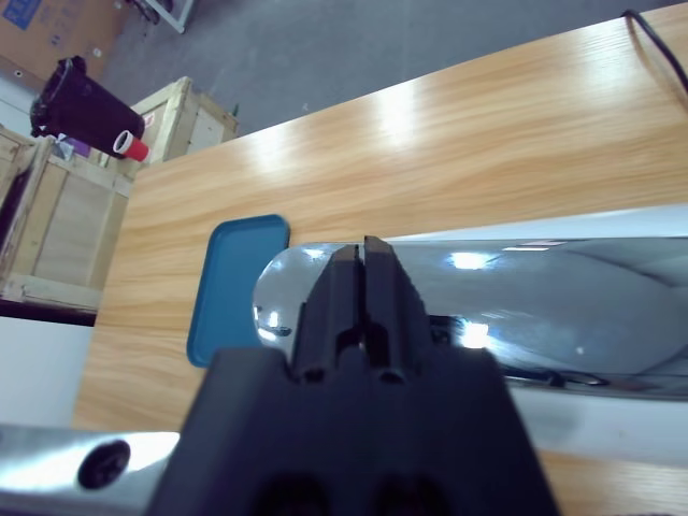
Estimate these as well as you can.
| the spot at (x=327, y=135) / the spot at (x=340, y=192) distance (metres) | 0.111 |
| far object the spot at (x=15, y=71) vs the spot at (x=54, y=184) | spot at (x=15, y=71) |
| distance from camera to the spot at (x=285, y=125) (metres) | 0.556 |
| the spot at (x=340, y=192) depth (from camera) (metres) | 0.458 |
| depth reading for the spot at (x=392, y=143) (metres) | 0.437 |
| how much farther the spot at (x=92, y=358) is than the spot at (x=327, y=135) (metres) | 0.150 |
